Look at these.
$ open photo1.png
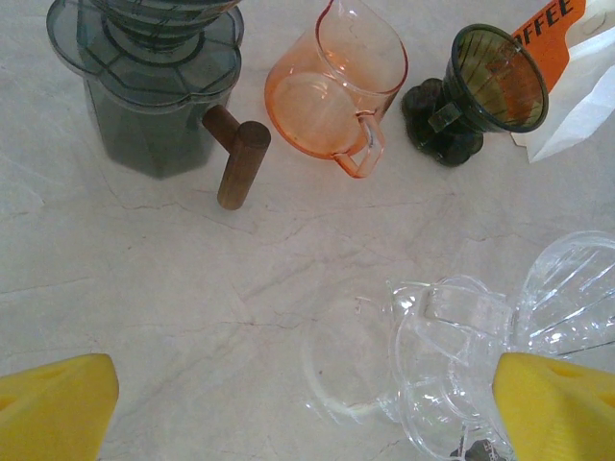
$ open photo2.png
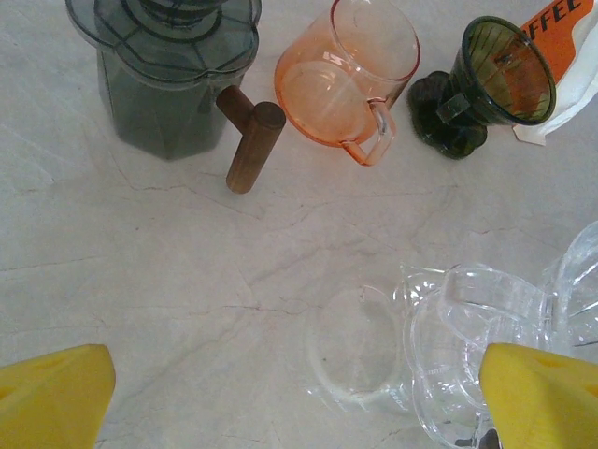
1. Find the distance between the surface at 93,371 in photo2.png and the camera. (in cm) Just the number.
8.5
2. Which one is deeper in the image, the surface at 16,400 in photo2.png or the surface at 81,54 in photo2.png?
surface at 81,54 in photo2.png
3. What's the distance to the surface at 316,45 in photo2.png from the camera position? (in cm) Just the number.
27.1
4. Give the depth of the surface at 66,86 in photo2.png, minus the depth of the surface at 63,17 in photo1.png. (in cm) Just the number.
7.5
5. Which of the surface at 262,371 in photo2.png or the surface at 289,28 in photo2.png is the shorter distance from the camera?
surface at 262,371 in photo2.png
